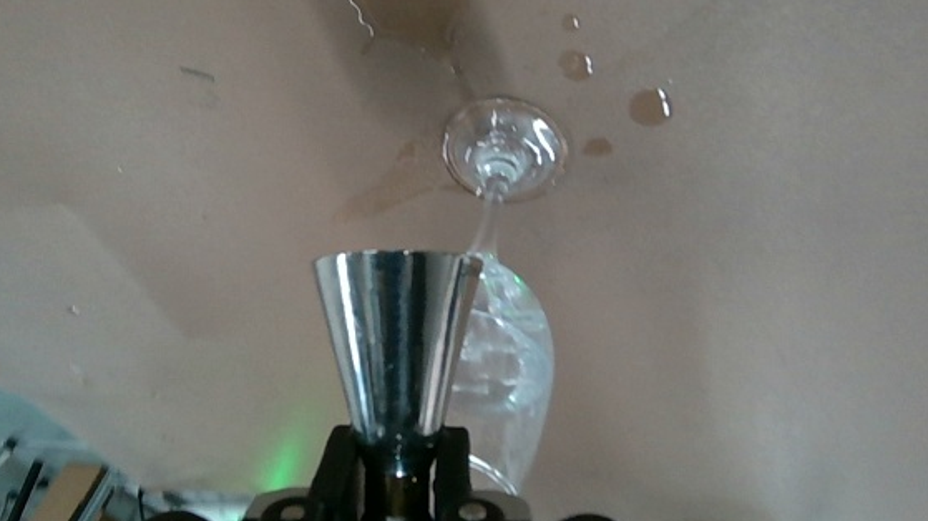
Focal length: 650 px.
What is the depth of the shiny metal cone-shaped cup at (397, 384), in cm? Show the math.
Physical size: about 4.9 cm
Edge pixels: (397, 251), (397, 475)
Size in pixels = 475 - 251 = 224 px
Depth = focal length * physical size / size in pixels = 650 * 4.9 / 224 = 14.2 cm
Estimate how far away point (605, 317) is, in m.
0.439
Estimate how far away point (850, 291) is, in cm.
37.7
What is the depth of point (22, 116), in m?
0.414
